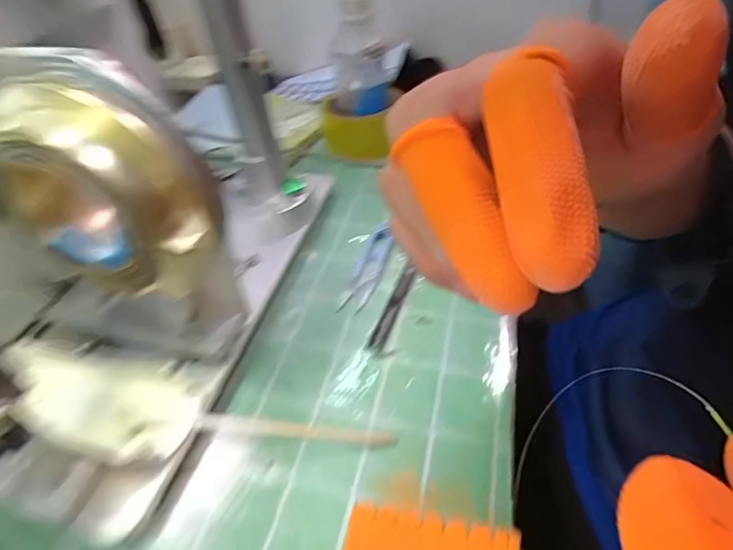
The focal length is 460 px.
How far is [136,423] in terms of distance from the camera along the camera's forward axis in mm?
272

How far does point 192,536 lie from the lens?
254mm

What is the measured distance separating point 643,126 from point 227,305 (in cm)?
25.8

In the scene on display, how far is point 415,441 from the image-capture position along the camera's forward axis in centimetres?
28.1

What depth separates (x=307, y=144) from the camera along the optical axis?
539 millimetres

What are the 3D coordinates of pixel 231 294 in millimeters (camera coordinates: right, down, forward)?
(-92, 13, 310)

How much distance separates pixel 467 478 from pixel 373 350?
0.107 metres

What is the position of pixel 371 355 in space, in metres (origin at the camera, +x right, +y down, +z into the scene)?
(0.004, 0.058, 0.329)

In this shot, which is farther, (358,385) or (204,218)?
(358,385)

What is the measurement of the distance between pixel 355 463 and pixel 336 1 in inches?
33.27

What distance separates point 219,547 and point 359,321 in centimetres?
17.4

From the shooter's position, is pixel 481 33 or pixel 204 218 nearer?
pixel 204 218

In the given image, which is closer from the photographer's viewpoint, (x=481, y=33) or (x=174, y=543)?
(x=174, y=543)

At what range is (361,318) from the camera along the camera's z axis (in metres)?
0.360

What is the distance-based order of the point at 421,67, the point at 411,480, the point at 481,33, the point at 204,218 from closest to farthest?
the point at 204,218 → the point at 411,480 → the point at 421,67 → the point at 481,33

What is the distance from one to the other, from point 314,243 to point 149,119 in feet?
0.782

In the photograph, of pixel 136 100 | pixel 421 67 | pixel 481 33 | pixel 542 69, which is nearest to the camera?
pixel 542 69

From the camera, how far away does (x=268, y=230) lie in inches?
16.96

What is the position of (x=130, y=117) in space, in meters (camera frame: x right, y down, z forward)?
(-0.104, -0.069, 0.201)

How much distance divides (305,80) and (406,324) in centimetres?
48.0

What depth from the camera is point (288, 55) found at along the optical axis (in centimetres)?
93.9

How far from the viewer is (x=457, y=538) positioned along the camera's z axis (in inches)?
8.60

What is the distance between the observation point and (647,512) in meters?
0.066
